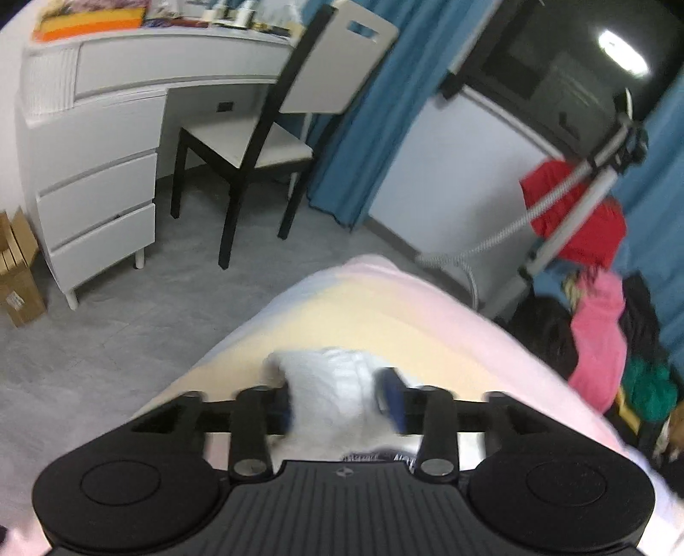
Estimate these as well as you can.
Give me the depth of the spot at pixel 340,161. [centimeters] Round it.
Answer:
approximately 145 cm
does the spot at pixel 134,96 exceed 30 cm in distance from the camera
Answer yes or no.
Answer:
yes
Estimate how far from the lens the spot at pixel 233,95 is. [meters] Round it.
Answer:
approximately 1.20 m
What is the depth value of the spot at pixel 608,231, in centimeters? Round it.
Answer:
approximately 77 cm
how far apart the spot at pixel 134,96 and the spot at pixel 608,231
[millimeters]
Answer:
approximately 1400 mm
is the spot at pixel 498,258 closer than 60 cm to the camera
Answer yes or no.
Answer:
no
